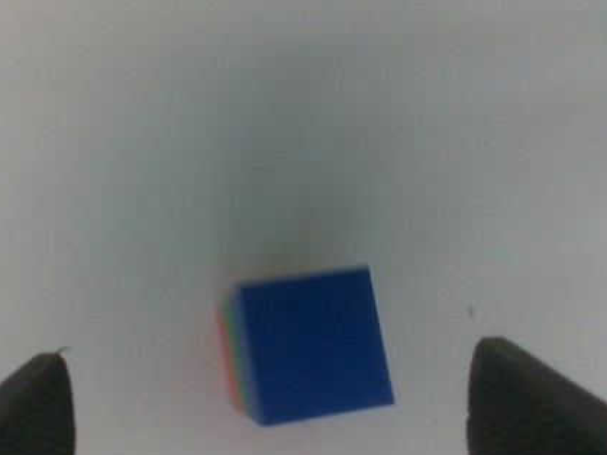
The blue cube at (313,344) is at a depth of 25 cm.
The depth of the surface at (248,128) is 39 cm.
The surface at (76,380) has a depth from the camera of 34 cm.
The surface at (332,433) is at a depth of 36 cm.
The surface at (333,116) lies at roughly 39 cm from the camera.
